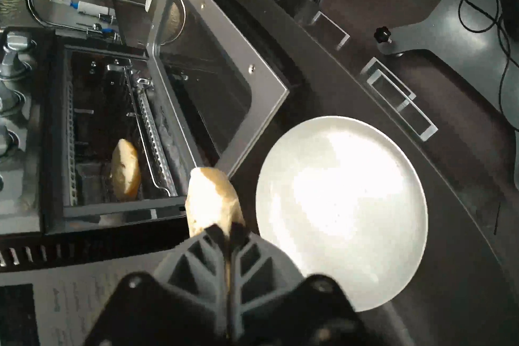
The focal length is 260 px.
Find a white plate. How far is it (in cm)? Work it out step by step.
Pixel: (342, 199)
Opposite edges: (269, 153), (421, 257)
Size in the image = sqrt((421 - 269)**2 + (257 - 153)**2) = 184 px
Actual size ~ 17.6 cm
Depth = focal length * actual size / size in the image = 260 * 17.6 / 184 = 24.9 cm
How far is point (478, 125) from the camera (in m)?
0.689
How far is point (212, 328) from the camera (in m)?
0.064
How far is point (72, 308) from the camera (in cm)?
18.1
